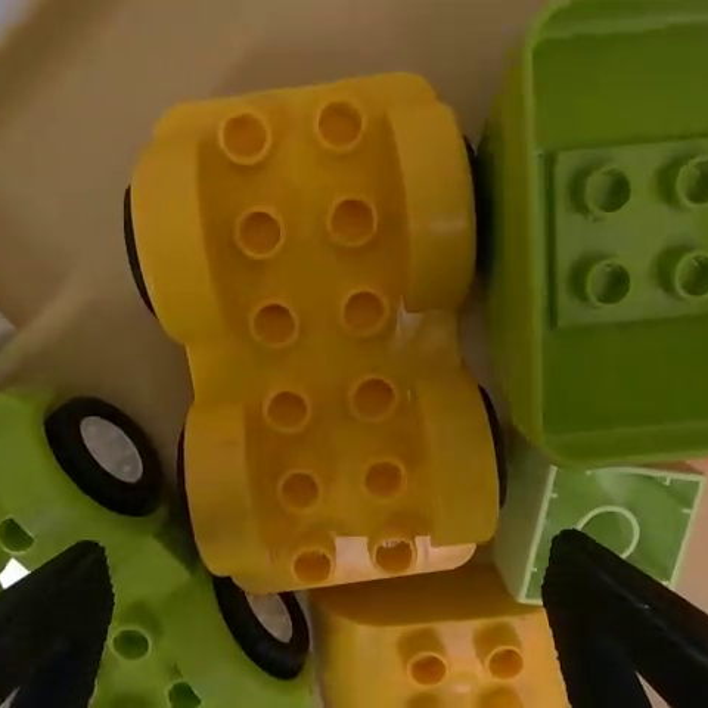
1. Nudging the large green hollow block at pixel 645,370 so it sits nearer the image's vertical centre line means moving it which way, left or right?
left
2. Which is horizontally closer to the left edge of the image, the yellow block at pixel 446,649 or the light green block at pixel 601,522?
the yellow block
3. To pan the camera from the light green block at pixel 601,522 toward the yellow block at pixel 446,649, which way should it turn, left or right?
left
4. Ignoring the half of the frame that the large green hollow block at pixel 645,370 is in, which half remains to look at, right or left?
left
